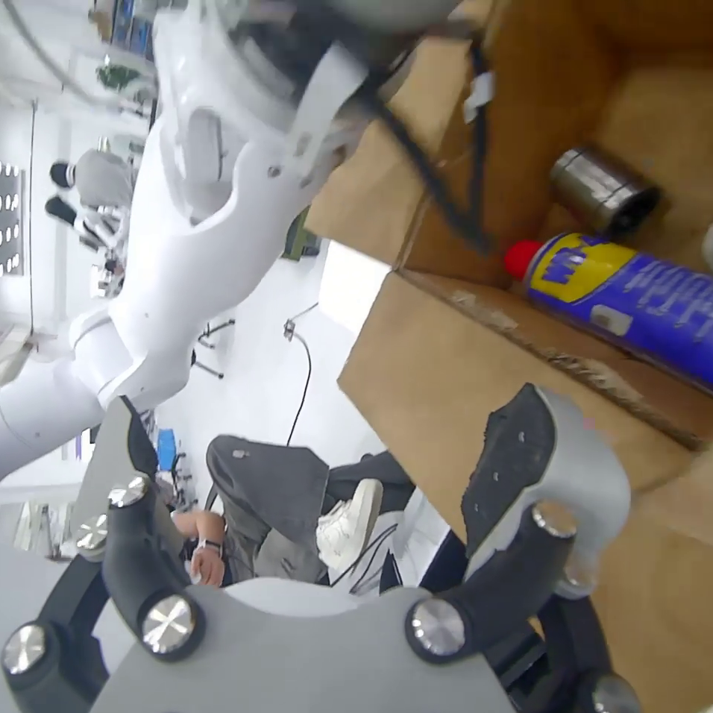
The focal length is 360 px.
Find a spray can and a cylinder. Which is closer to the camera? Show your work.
Spray can: pixel (652, 320), depth ≈ 21.5 cm
Cylinder: pixel (604, 186), depth ≈ 25.6 cm
Compare the depths: 21.5 < 25.6
Closer: spray can
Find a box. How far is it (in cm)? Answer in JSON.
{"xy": [422, 359], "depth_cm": 26.8}
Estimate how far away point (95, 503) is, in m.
0.08
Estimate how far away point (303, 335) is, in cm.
202.5
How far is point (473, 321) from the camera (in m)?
0.23
